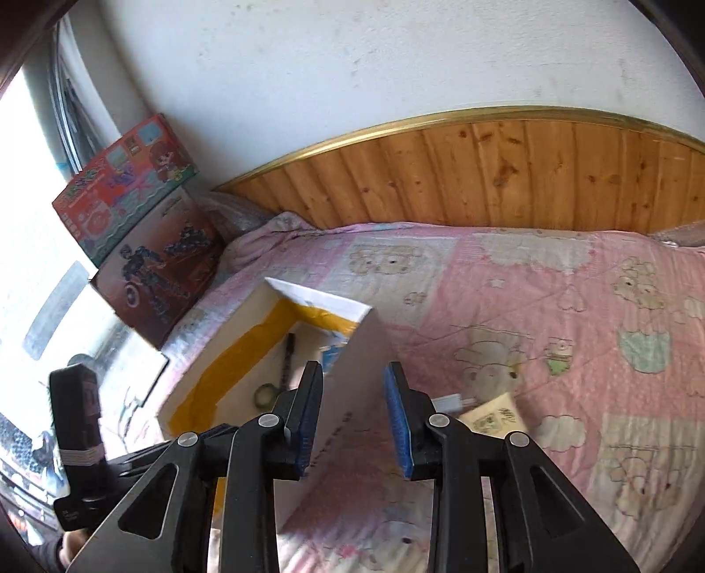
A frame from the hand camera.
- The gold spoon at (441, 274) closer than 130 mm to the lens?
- The camera can't see the gold spoon from here.
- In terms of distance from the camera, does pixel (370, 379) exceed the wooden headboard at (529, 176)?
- no
